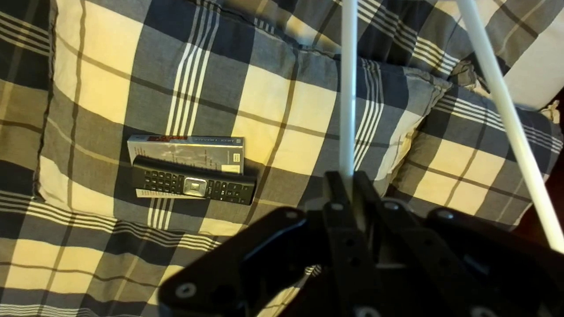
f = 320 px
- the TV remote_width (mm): 45
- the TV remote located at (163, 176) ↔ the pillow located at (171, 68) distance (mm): 159
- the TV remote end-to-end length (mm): 185
